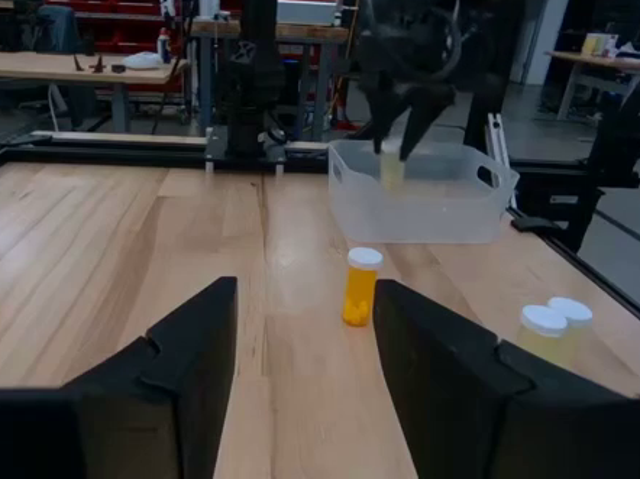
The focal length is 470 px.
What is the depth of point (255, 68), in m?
0.639
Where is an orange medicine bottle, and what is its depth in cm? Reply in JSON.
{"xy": [365, 261], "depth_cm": 36.6}
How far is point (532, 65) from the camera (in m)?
4.244
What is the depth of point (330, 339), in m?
0.372
